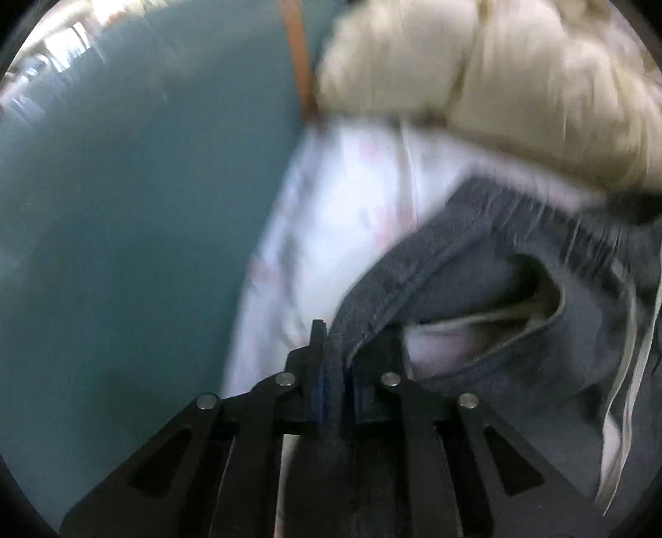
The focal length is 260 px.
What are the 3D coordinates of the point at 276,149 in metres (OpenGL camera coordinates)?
(-0.046, 0.096, -0.191)

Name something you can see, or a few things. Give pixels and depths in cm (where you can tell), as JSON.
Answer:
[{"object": "white floral sheet", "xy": [331, 215], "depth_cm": 18.9}, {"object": "pants", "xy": [517, 290]}, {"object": "pale drawstring", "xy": [644, 354]}]

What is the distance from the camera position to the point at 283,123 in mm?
194

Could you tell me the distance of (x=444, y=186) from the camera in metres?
0.188

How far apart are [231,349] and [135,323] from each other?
75mm

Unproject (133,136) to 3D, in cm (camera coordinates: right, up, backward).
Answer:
(-8.4, 5.5, -7.2)

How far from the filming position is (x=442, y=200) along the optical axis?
18.2 cm

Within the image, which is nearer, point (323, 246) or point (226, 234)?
point (226, 234)

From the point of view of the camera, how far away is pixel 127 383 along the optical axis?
7.7cm

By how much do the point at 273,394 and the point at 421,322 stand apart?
0.290 feet

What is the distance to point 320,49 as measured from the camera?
235mm

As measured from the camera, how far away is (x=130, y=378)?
0.258 feet

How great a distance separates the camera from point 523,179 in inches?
7.00

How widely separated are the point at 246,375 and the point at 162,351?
58 millimetres

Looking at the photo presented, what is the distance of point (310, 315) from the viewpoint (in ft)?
0.510

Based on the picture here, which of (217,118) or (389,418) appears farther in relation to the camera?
(217,118)

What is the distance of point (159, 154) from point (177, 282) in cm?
6.3
